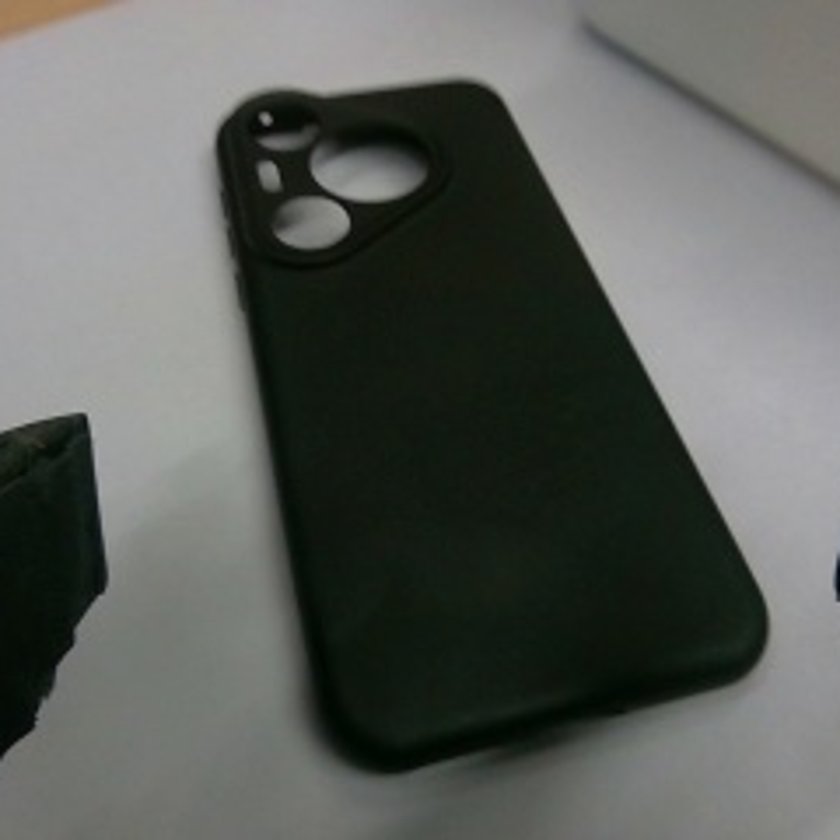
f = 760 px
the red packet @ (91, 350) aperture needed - Not found.
the black phone case @ (481, 400) width - 8 cm.
